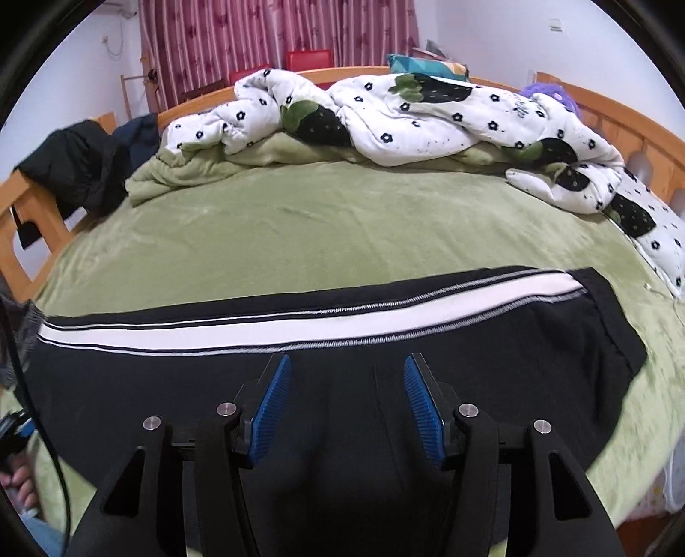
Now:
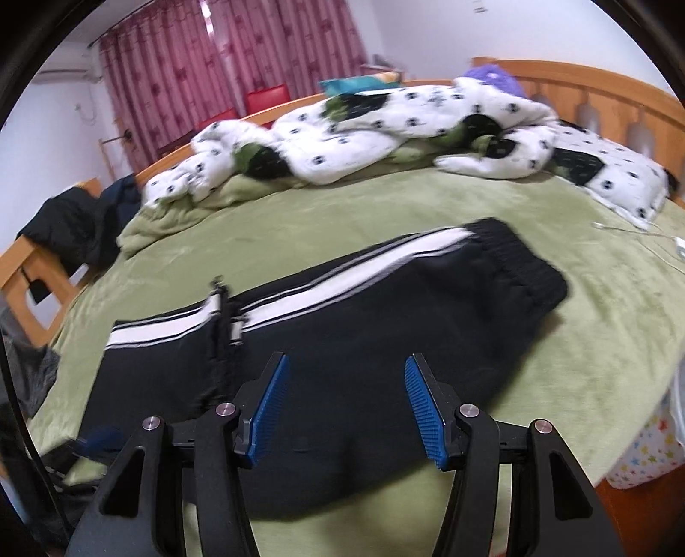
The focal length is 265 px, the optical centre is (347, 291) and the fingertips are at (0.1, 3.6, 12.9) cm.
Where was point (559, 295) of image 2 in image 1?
[639, 365]
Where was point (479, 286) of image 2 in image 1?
[588, 345]
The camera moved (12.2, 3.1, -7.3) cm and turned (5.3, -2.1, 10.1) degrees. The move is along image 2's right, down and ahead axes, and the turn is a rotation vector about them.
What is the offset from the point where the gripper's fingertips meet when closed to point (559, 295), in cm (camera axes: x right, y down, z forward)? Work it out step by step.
Match in image 1: (639, 365)
Lens distortion: too large to triangulate
Estimated depth: about 19.0 cm
Right of the camera: about 20.0 cm
Down from the camera: about 0.3 cm
From the fingertips = (right, down, depth) - fingertips = (20.0, 0.3, 19.0) - (0.1, 3.6, 12.9) = (19.9, -3.3, 6.1) cm
Between the fingers? no
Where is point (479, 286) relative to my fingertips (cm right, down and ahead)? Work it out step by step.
Match in image 1: (588, 345)
Lens distortion: too large to triangulate
Estimated depth: about 23.0 cm
Right of the camera: about 12.6 cm
Down from the camera: about -0.5 cm
From the fingertips = (right, down, depth) - fingertips = (12.6, -0.5, 23.0) - (0.1, 3.6, 12.9) = (12.5, -4.1, 10.1) cm
Between the fingers? no
